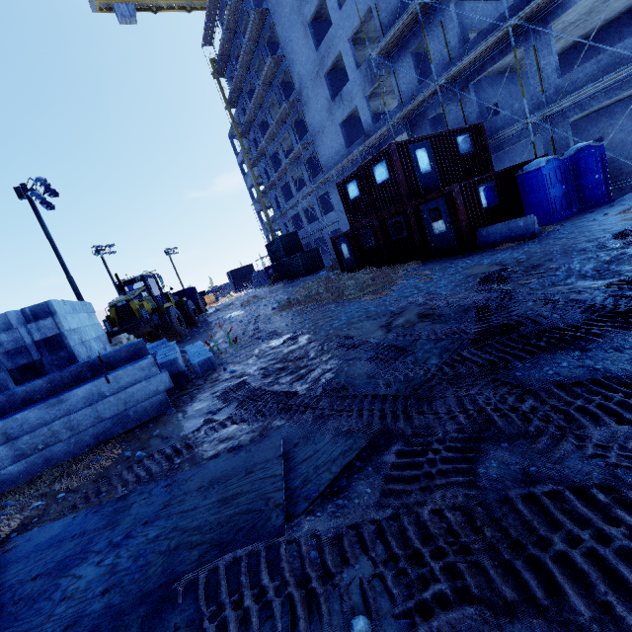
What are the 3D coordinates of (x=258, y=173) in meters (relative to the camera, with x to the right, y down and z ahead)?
(-8.50, -21.00, 46.50)

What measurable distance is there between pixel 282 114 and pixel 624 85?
27.8 meters

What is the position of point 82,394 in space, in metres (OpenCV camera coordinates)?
(-4.40, 1.48, 5.95)

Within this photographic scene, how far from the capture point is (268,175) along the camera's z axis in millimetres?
45781

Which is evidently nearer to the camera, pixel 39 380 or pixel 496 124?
pixel 39 380

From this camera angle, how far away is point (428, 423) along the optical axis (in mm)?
3248

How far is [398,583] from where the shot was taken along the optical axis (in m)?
1.90

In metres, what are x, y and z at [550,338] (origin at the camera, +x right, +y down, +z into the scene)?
(3.05, 0.29, 4.11)

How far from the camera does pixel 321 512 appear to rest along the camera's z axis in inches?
106

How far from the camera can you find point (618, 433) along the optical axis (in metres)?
2.46

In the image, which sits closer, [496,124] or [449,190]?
[449,190]

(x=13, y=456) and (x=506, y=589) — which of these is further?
(x=13, y=456)

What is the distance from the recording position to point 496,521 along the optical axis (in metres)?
2.07

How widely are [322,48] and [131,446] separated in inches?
1246

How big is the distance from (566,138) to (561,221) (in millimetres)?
6147

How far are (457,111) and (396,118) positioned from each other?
3785 millimetres

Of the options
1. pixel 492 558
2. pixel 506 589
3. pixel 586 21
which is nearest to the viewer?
pixel 506 589

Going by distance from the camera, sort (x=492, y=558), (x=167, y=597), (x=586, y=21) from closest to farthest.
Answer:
(x=492, y=558) < (x=167, y=597) < (x=586, y=21)

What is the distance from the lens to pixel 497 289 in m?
6.60

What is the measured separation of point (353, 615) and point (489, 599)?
74 centimetres

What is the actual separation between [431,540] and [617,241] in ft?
27.2

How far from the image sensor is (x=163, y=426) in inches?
223

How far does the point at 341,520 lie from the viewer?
8.05 feet
